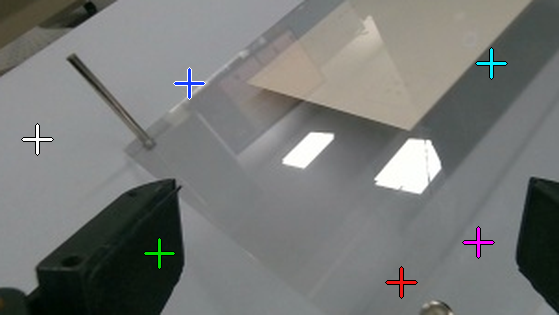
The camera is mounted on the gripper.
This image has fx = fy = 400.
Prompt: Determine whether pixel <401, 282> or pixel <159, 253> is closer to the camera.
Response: pixel <159, 253>

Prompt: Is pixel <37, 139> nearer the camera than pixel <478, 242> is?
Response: no

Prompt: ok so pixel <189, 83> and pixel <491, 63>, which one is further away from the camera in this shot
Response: pixel <189, 83>

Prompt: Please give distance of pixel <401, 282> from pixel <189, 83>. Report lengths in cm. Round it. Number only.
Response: 21

